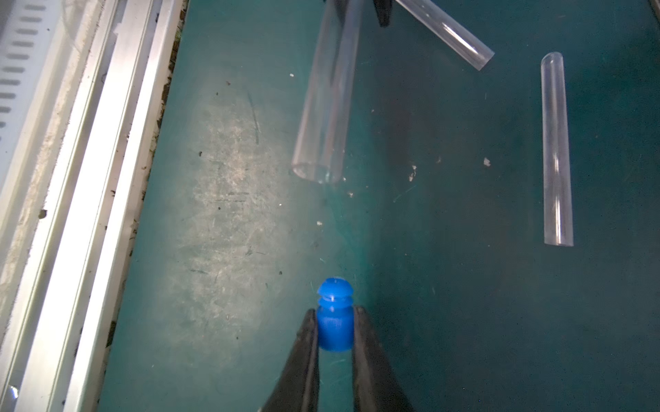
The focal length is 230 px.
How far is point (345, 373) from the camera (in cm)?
15.6
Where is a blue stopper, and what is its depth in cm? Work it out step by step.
Location: (333, 312)
Opposite edges: (317, 315), (353, 314)
Apparent size = √((353 - 317)² + (315 - 314)²) = 36 px
Actual size ≈ 1.4 cm
Depth = focal length × actual size / apparent size = 230 × 1.4 / 36 = 8.9 cm
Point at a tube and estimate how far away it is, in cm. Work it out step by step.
Location: (558, 203)
Opposite edges: (552, 52), (559, 245)
Apparent size = √((559 - 552)² + (245 - 52)²) = 193 px
Actual size ≈ 15.8 cm
Depth = focal length × actual size / apparent size = 230 × 15.8 / 193 = 18.8 cm
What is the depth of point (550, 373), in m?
0.159
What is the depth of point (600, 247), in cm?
17.6
